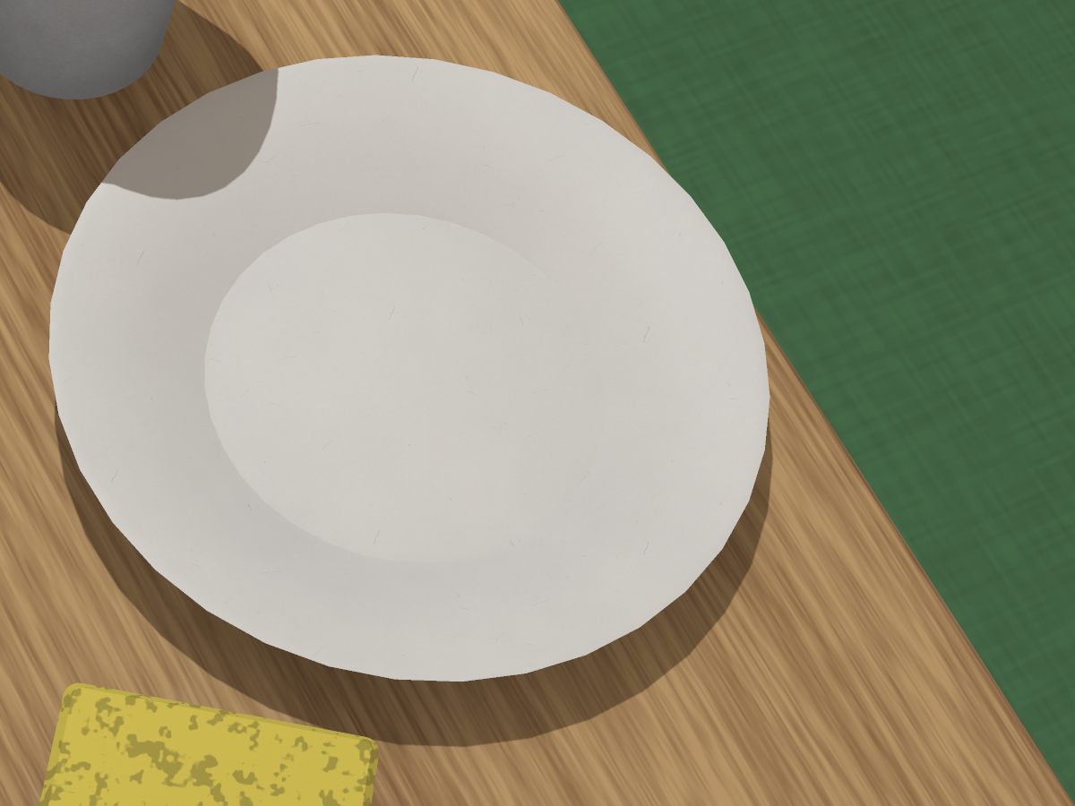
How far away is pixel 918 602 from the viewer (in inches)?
30.27

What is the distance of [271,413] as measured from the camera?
2.482ft

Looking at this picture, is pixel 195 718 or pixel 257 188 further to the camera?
pixel 257 188

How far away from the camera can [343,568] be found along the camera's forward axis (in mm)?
736

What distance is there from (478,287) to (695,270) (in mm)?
54

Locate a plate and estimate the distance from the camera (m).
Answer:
(408,368), 0.770 m

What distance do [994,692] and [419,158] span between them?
7.66 inches

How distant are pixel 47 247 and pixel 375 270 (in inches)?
3.17

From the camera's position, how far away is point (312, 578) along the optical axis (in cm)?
72.9

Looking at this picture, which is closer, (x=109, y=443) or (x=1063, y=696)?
(x=109, y=443)

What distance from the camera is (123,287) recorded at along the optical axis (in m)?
0.755

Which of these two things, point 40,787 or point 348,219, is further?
point 348,219

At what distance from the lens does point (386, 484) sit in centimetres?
75.3

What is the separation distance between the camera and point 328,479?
0.750 m

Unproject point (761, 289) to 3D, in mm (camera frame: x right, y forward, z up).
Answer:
(123, 1744, 62)

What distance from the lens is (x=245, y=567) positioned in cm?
72.4

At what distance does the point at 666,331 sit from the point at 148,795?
185mm

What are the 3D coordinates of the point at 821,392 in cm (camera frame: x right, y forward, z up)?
(15.4, 171.7, 0.6)
